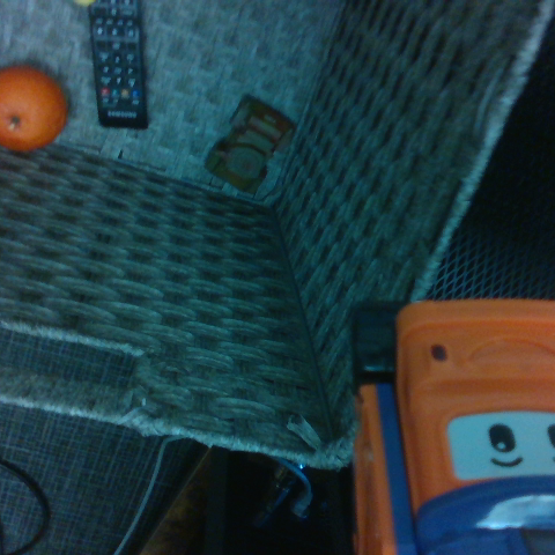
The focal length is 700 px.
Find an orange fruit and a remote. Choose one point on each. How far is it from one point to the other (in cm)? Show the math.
Orange fruit: at (20, 109), depth ≈ 61.2 cm
Remote: at (119, 69), depth ≈ 64.2 cm
Difference across the image ≈ 8.9 cm
Depth difference = 64.2 − 61.2 = 3.0 cm
Distance = √(difference across the image² + depth difference²) = √(8.9² + 3.0²) = 9.4 cm
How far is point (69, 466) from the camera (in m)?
1.019
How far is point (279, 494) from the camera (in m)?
0.777
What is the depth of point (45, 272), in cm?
50.8
